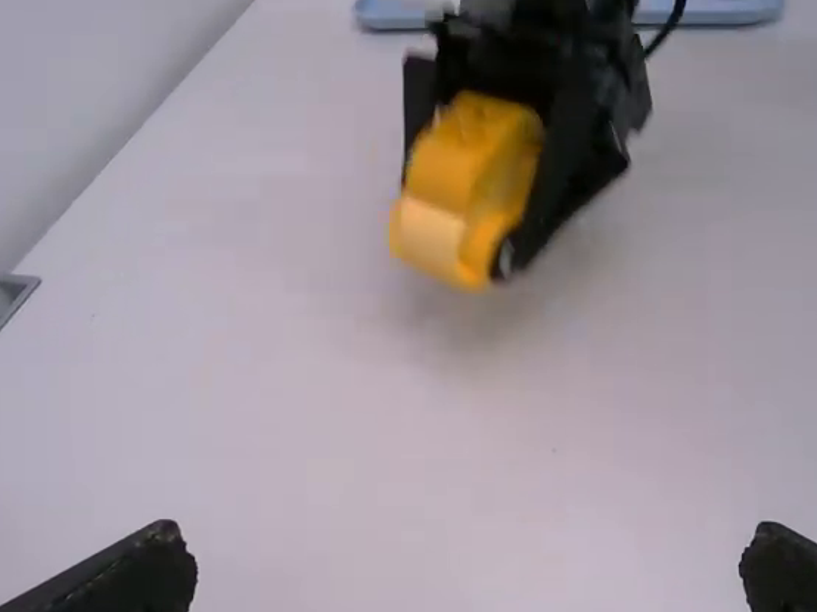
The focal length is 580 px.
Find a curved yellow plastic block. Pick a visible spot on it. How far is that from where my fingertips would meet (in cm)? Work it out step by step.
Where the fingertips would meet: at (464, 555), depth ~ 9.5 cm
Curved yellow plastic block: at (472, 162), depth ~ 22.8 cm
Forward = object depth - fingertip depth = 22.8 - 9.5 = 13.3 cm
Right of the fingertips ~ 0.4 cm
Down from the fingertips ~ -10.7 cm
Straight-line distance = sqrt(forward**2 + right**2 + down**2) = sqrt(13.3**2 + 0.4**2 + (-10.7)**2) = 17.1 cm
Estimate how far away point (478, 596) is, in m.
0.23
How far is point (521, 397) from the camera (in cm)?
28.3
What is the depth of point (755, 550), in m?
0.09
